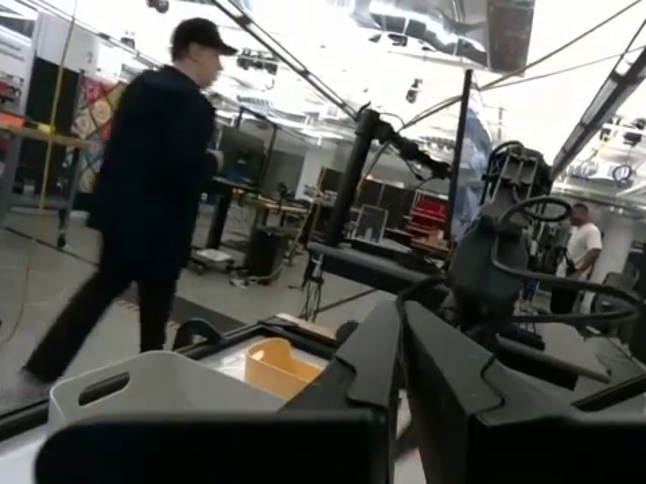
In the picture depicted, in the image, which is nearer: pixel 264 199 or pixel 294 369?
pixel 294 369

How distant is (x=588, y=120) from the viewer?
345.0 centimetres

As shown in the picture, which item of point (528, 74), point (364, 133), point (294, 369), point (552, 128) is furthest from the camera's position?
point (552, 128)

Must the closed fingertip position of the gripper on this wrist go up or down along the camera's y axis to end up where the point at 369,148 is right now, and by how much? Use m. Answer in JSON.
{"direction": "up", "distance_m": 0.281}

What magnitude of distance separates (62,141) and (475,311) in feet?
14.09

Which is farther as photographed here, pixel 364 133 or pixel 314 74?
pixel 314 74

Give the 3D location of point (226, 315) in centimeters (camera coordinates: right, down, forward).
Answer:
(-73.8, 57.0, 345.2)

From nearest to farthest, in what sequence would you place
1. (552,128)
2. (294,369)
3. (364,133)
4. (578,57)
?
(294,369) < (364,133) < (578,57) < (552,128)

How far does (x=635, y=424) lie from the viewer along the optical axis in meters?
0.03

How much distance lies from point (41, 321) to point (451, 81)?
427.2cm

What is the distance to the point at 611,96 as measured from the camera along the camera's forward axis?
2.89 metres

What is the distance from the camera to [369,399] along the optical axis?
60mm

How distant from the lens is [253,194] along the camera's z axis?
4.84 meters

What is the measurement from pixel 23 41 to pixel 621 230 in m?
6.87

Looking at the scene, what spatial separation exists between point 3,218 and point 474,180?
174.63 inches

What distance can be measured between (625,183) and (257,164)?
4.02 metres

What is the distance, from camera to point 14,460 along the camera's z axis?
1.251 ft

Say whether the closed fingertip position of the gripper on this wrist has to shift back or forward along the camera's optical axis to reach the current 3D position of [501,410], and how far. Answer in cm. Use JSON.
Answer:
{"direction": "back", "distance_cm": 5.2}

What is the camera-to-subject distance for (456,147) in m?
1.05

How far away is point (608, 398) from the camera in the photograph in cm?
61.2

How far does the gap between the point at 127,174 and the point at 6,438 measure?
46.16 inches

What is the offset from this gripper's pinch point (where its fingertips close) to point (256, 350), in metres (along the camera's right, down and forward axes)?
(-0.109, 0.127, 0.493)

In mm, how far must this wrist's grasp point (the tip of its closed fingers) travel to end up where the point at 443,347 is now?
30

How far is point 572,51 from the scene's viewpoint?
3.41 m

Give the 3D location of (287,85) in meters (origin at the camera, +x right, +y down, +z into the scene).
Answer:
(-0.413, -1.855, 5.232)

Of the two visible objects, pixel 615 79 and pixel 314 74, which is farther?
pixel 314 74

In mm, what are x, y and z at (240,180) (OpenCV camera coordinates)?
(-881, -658, 4803)
